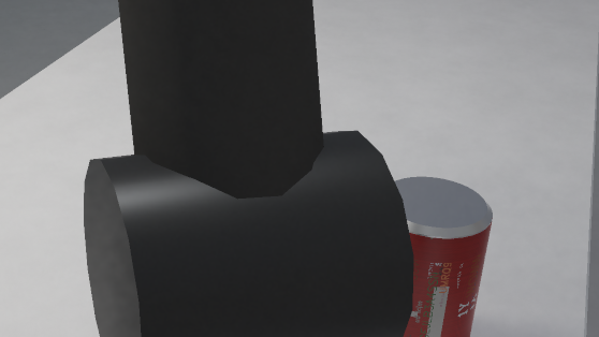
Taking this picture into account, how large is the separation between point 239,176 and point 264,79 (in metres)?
0.04

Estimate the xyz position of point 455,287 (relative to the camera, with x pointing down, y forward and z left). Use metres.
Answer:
(0.073, 0.610, -0.096)

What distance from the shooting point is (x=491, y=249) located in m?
0.79

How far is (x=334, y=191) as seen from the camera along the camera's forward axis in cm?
35.9

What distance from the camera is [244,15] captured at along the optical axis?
1.124 ft

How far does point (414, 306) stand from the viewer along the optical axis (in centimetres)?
61.4

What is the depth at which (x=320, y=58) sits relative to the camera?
1146mm

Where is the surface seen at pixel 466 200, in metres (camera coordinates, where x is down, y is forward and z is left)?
(0.020, 0.625, -0.105)

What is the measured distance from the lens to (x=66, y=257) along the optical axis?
73.4 cm

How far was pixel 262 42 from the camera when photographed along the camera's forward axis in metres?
0.35

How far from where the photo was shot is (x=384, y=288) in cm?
36.0

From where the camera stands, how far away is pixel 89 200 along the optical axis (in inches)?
15.20

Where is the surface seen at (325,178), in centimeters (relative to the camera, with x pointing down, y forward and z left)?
(0.4, 36.2, -1.0)

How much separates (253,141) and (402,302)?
8.2cm
